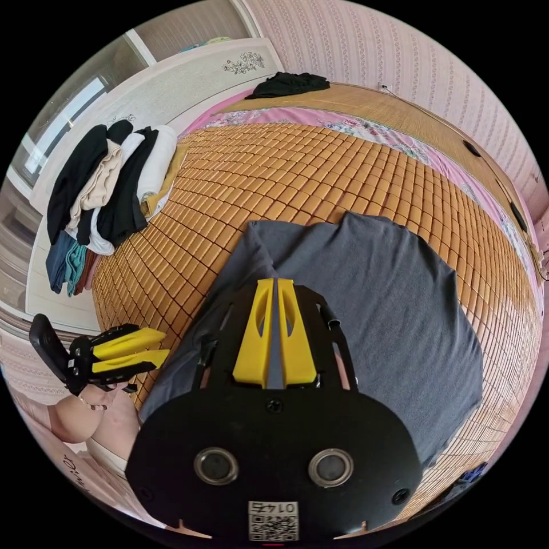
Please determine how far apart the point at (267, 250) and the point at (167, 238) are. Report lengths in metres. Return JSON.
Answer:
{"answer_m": 0.229}
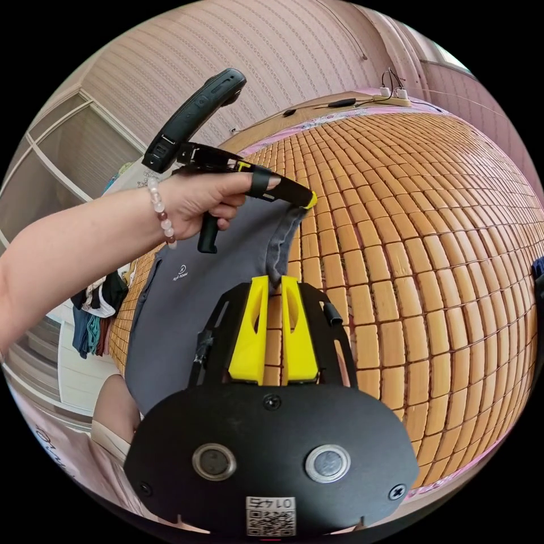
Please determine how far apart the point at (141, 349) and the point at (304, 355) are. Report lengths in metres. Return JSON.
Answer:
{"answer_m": 0.451}
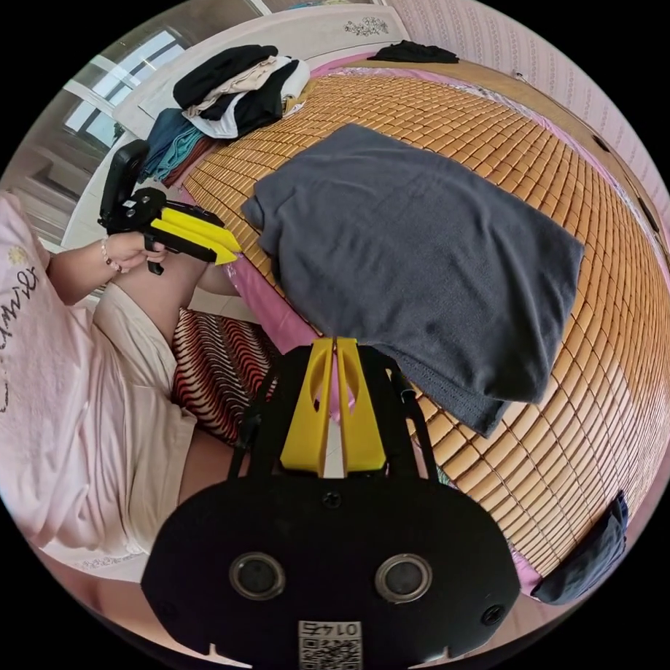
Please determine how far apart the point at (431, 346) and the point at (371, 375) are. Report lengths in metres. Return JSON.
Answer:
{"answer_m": 0.133}
